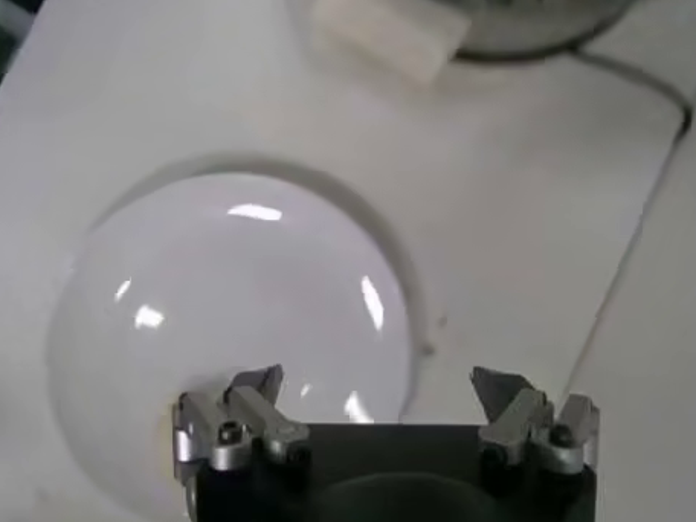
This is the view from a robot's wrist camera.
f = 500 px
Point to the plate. (229, 327)
